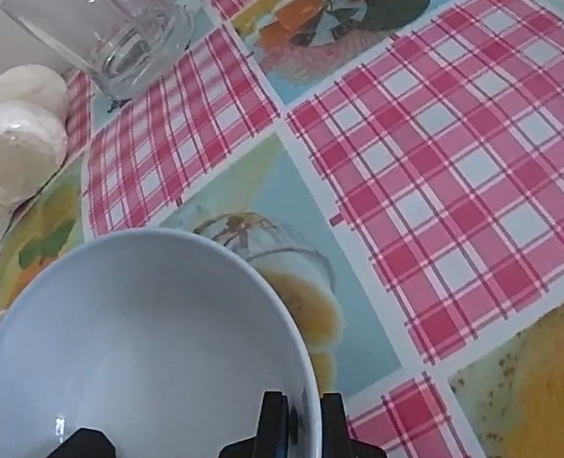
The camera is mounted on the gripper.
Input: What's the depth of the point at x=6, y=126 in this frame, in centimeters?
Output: Estimated at 26.6 cm.
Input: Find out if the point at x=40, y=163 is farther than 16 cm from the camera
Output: yes
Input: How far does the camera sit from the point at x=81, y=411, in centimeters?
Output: About 14.1 cm.
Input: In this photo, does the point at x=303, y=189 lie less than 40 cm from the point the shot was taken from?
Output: yes
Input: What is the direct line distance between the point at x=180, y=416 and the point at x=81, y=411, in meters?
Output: That's roughly 0.039 m.
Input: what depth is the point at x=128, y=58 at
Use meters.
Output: It's 0.283 m away.
